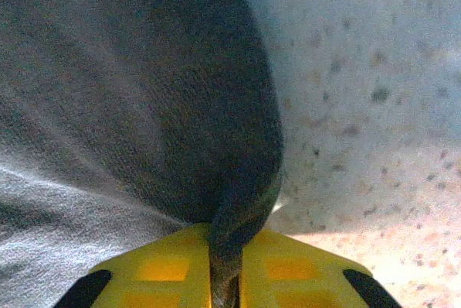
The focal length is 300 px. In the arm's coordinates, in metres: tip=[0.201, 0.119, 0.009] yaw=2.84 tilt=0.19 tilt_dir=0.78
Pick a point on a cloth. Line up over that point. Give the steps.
Cloth: pixel (125, 118)
Spot straight below the gripper: (224, 237)
Error right in the image ≈ -0.021 m
Error up in the image ≈ 0.045 m
Image right, in the arm's axes = (cos(yaw), sin(yaw)) = (cos(2.84), sin(2.84)) = (-0.955, 0.297)
Image up, in the arm's axes = (-sin(yaw), cos(yaw)) = (-0.297, -0.955)
Move = error right × image right + error up × image up = -0.021 × (-0.955, 0.297) + 0.045 × (-0.297, -0.955) = (0.007, -0.049) m
Goal = tip + move = (0.201, 0.119) + (0.007, -0.049) = (0.208, 0.070) m
Length of the move = √(0.007² + (-0.049)²) = 0.049 m
Lined up to begin with (within 0.02 m)? 0.049 ≥ 0.02, so no
